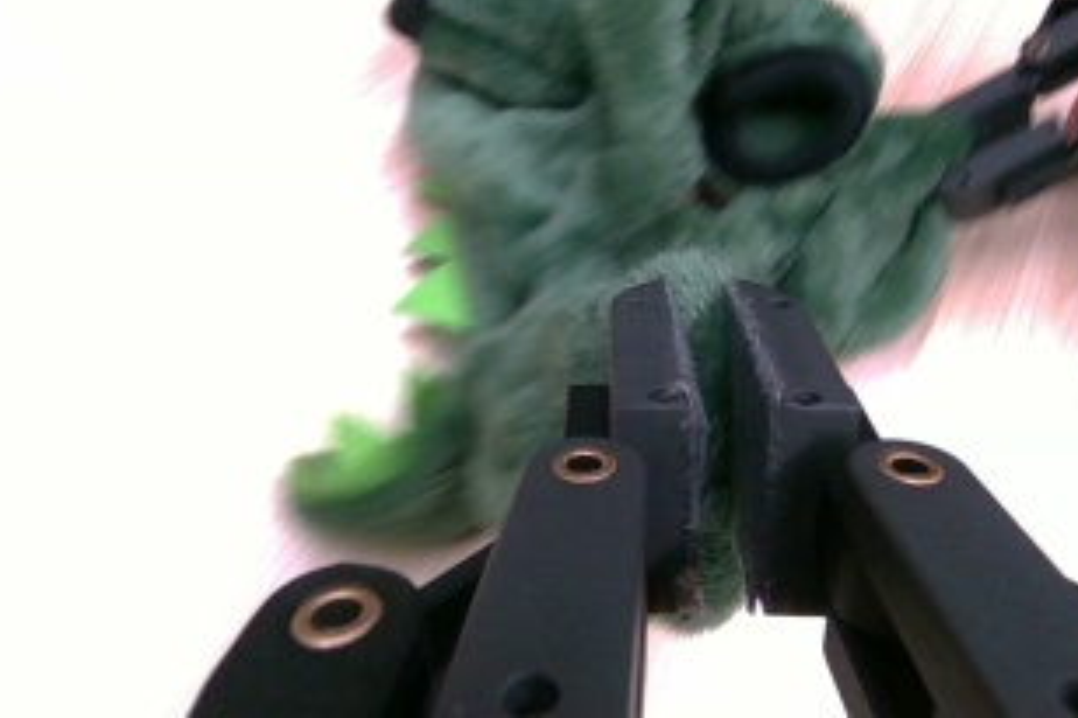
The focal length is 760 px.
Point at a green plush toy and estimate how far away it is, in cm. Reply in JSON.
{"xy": [652, 141], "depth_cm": 17.8}
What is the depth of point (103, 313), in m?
0.182
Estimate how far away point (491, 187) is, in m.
0.194
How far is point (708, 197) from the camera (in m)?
0.191
